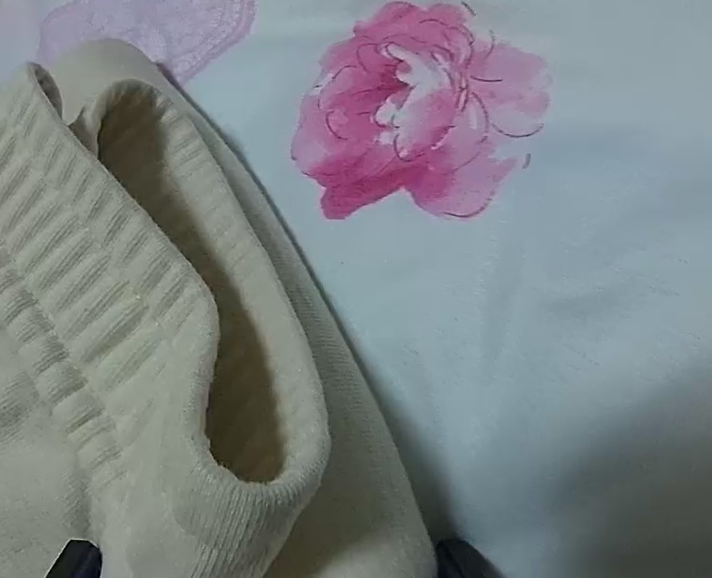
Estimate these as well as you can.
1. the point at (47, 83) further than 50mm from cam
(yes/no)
yes
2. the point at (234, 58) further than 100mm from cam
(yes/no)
yes
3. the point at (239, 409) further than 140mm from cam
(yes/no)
no
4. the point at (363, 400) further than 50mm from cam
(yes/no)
yes
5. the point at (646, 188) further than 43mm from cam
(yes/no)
yes
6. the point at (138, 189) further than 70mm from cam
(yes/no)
yes
